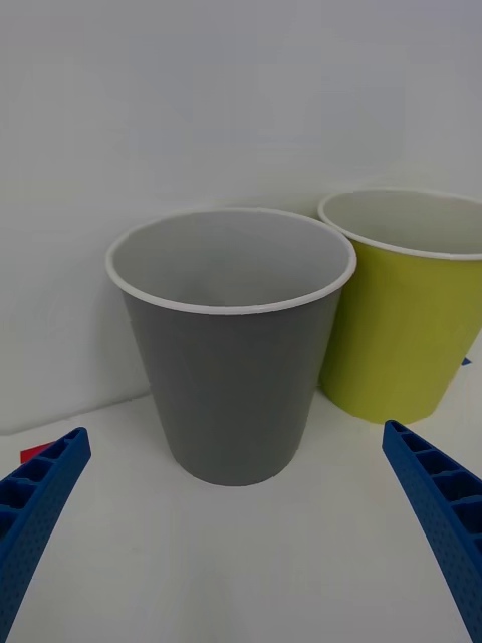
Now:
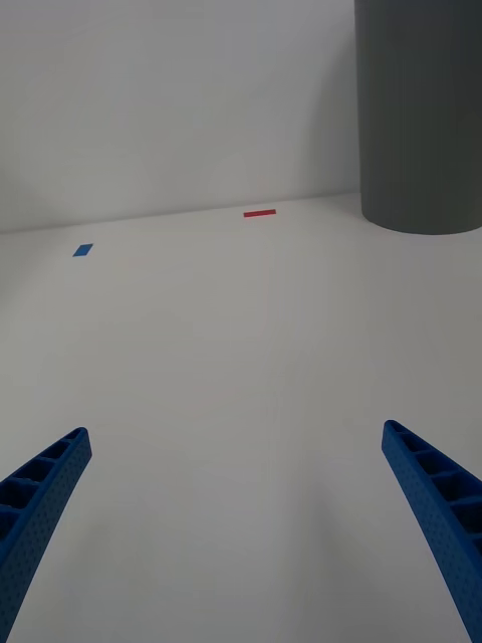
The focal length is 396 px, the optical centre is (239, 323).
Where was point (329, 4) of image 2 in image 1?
[91, 231]
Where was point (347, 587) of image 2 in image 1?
out of view
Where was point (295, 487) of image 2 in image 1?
out of view
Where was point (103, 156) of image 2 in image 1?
out of view
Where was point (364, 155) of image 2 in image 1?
[156, 402]
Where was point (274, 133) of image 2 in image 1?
[46, 356]
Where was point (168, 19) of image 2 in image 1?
out of view
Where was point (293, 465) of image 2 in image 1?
out of view
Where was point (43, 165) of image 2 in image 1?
out of view
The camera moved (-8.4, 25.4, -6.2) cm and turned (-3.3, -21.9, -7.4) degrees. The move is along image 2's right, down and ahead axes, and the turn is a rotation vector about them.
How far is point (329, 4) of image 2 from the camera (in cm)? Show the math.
Same point in image 1: (91, 231)
Lens distortion: small
Without the rotation = (91, 231) rotated by (3.3, 21.9, 7.4) degrees = (261, 205)
Parallax in y = 205 − 4 = 201 px
Pixels from centre = 205 − 323 = -118 px
Depth = (focal length × move down − pixels from centre × move ahead) ÷ parallax = (396 × 25.4 − (-118) × (-6.2)) ÷ 201 = (10058.4 − 731.6) ÷ 201 = 9326.8 ÷ 201 = 46.4 cm
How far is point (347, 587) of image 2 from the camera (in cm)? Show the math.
Same point in image 1: out of view, so can't triangulate
Depth by eye ≈ 15.7 cm
